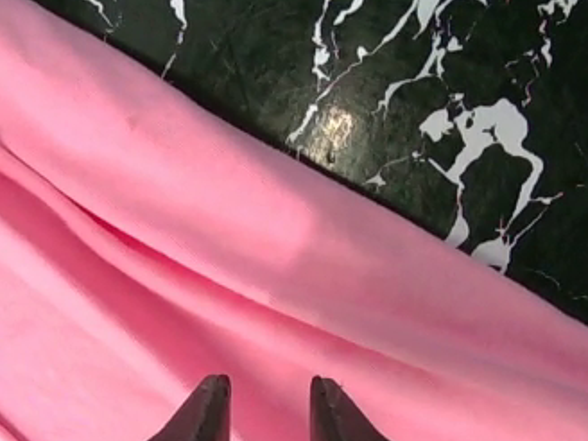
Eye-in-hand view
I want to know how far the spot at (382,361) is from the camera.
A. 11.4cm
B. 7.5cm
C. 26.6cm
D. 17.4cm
D.
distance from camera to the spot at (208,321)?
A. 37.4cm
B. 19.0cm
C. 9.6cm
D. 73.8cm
B.
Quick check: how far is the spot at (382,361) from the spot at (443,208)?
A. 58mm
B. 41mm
B.
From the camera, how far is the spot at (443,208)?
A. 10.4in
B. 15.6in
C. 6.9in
C.
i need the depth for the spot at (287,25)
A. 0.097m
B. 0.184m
B.
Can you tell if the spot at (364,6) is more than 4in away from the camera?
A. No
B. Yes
B.
